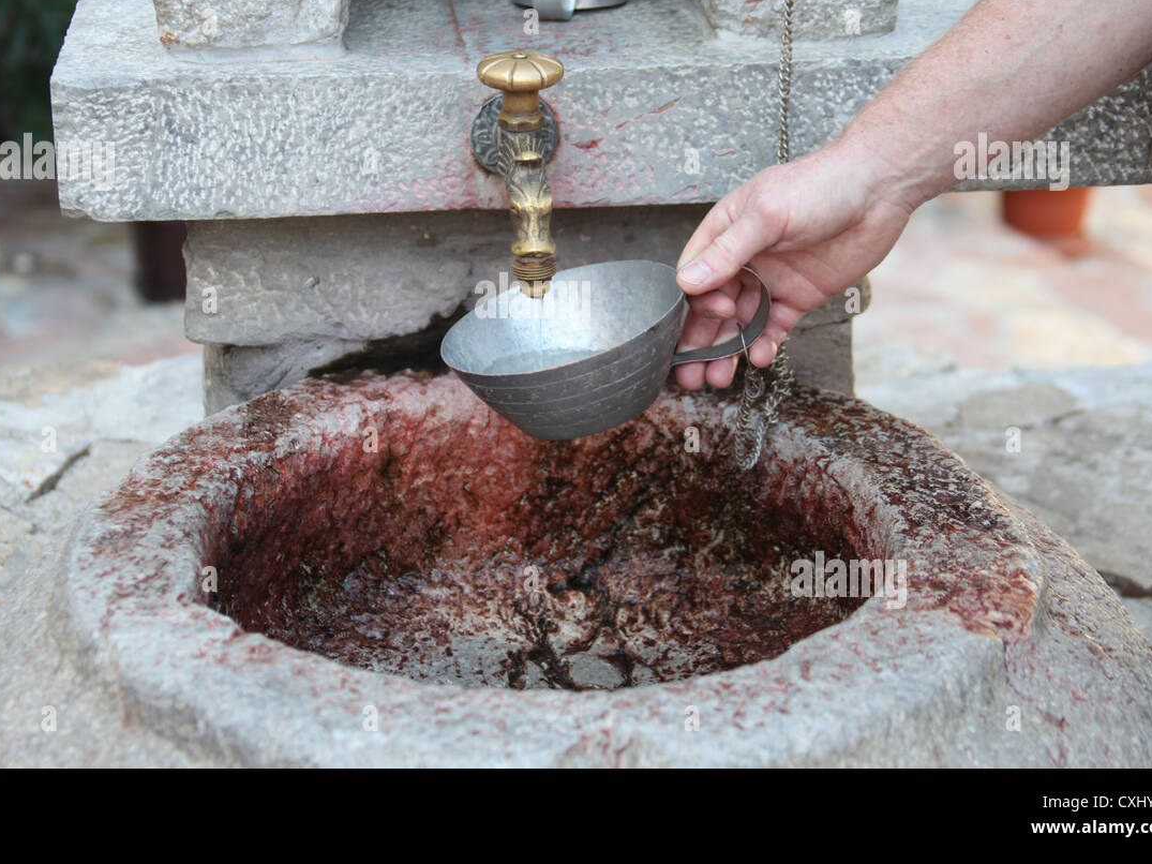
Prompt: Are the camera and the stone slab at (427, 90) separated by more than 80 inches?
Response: No

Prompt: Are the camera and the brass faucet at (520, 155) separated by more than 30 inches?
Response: Yes

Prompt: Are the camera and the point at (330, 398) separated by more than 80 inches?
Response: No

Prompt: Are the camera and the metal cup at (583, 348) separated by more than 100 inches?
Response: No

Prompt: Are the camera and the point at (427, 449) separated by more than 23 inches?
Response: Yes

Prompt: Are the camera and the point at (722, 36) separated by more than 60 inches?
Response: No

